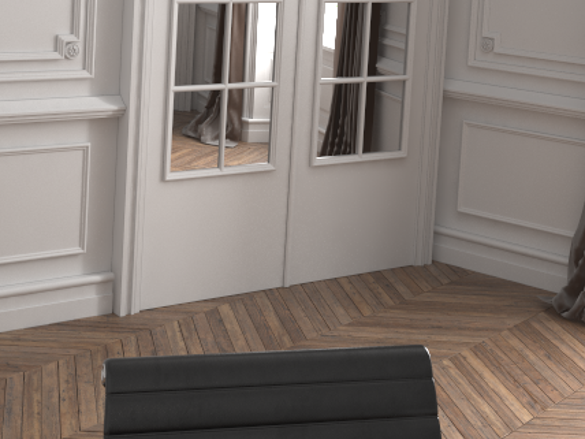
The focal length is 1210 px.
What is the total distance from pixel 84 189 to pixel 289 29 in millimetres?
1038

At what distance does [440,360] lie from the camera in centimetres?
438

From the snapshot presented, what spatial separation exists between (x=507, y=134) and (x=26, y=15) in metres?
2.19

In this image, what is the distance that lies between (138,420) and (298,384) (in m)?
0.23

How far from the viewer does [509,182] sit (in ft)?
17.3

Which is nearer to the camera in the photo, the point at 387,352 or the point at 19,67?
the point at 387,352

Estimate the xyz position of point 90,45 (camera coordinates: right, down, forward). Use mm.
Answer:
(-725, -617, 4287)

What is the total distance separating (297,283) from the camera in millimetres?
5084

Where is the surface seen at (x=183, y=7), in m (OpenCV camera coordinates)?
(-0.40, -0.78, 4.43)

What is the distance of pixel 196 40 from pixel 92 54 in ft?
1.38

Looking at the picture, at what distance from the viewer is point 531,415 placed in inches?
157

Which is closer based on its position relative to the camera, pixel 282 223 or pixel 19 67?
pixel 19 67

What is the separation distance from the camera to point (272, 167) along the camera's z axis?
4.85 meters

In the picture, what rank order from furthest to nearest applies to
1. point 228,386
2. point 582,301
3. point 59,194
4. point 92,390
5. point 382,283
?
point 382,283 > point 582,301 > point 59,194 > point 92,390 > point 228,386

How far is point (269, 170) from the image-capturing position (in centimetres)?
484

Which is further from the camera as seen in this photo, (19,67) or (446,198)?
(446,198)

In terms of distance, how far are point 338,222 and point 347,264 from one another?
0.20 metres

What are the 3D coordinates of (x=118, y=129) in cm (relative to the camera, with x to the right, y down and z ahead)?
(-64, -33, 445)

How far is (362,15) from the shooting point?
4.96m

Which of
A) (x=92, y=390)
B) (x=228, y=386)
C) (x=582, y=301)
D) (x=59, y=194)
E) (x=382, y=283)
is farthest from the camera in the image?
(x=382, y=283)

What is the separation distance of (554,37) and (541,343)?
128cm

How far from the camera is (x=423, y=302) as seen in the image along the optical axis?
497 centimetres

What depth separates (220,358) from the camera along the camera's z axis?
1.72 m
